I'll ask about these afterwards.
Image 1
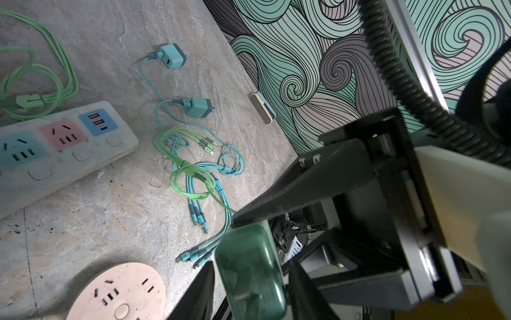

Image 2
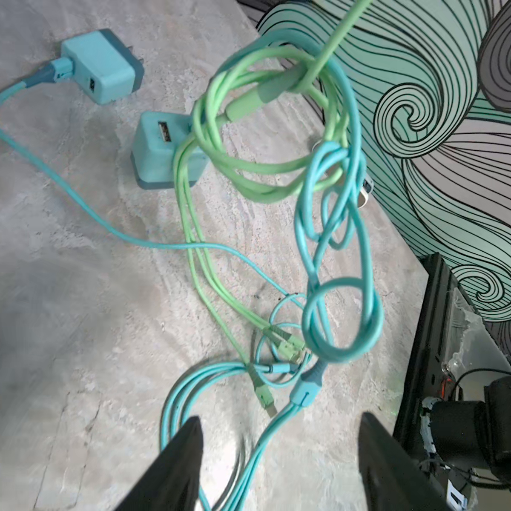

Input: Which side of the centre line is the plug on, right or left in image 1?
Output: Left
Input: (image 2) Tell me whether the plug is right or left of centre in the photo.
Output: Left
